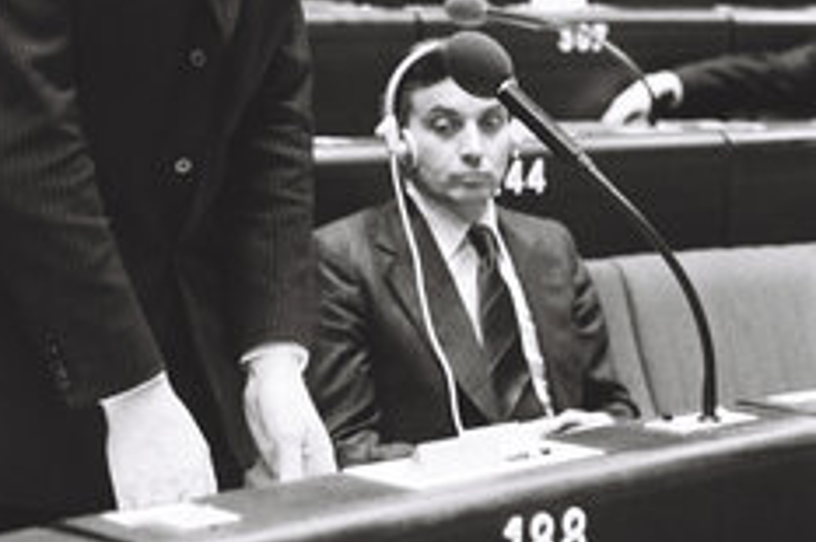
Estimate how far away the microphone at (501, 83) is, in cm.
257.0
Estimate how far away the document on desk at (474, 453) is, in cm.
225.2
